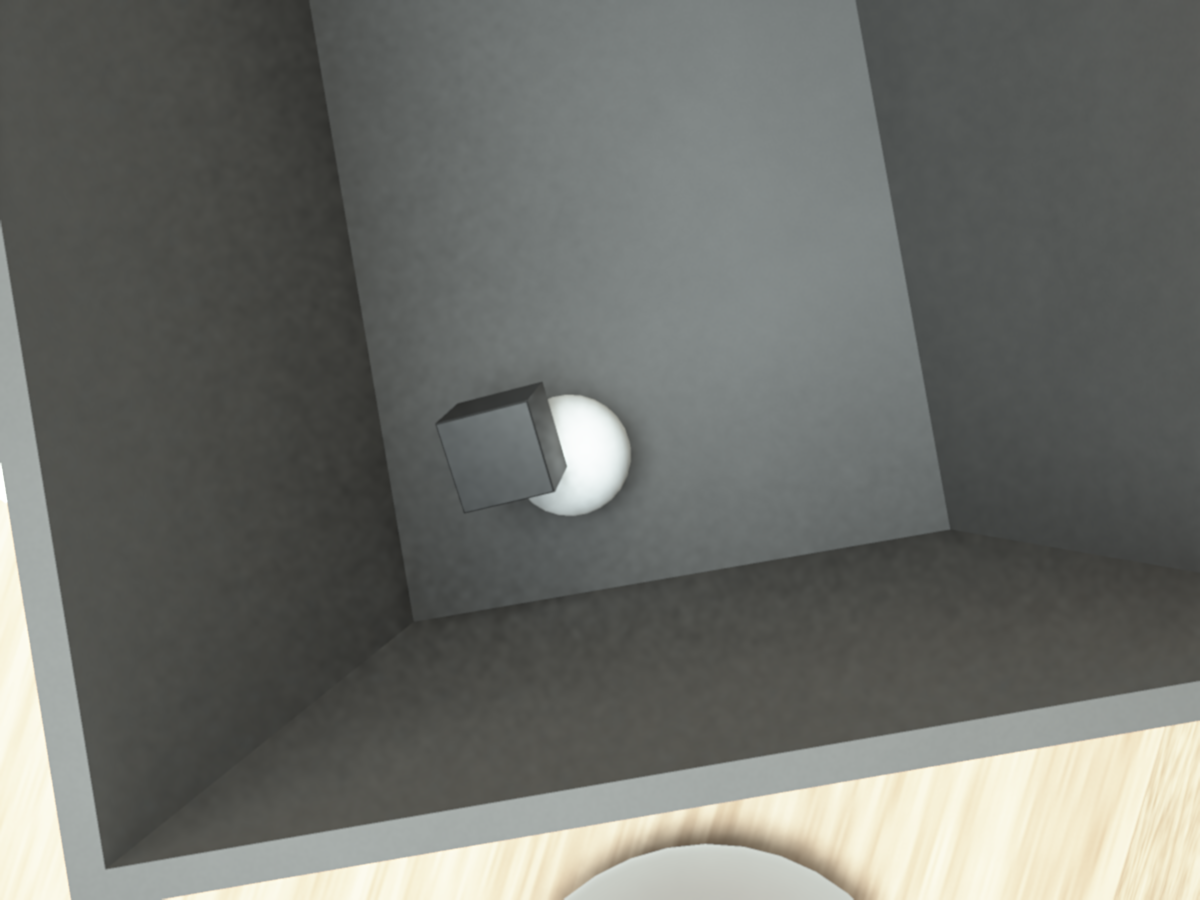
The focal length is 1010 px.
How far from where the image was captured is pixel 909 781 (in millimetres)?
352

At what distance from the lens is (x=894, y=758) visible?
0.438ft

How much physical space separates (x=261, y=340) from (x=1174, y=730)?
1291 millimetres

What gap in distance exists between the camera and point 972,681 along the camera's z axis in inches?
5.99

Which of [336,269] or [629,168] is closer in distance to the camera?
[336,269]

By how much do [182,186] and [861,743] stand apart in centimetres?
16.6

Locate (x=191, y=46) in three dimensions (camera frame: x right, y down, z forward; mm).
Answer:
(-91, -90, 223)

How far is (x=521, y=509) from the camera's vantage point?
35.1cm

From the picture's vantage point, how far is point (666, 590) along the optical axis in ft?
1.043

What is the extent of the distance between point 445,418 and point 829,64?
0.622 feet

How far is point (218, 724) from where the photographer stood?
177 mm

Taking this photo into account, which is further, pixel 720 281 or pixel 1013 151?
pixel 720 281

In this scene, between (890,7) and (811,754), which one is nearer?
(811,754)

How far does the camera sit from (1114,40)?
20.1 centimetres

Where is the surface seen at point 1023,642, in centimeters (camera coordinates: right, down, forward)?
(7.2, 3.3, 17.1)

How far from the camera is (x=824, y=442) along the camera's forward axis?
1.152 feet

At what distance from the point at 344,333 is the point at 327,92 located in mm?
96
